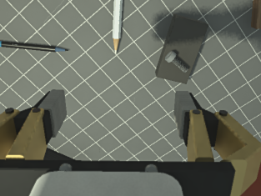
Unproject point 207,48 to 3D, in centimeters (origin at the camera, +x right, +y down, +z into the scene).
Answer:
(10.9, -7.0, 34.1)

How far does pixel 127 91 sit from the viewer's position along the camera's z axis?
0.37 meters

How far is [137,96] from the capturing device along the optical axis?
1.236 ft

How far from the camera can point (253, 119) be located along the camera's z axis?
15.61 inches

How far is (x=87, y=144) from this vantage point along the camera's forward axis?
1.375 feet

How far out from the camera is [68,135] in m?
0.41

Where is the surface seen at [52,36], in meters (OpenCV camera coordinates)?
(-0.107, -0.085, 0.333)

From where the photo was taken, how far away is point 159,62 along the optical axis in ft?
1.11

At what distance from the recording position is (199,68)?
0.35 meters

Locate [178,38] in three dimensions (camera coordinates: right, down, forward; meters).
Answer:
(0.062, -0.079, 0.314)

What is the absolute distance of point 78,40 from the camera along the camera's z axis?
13.22 inches

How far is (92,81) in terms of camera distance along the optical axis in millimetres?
365
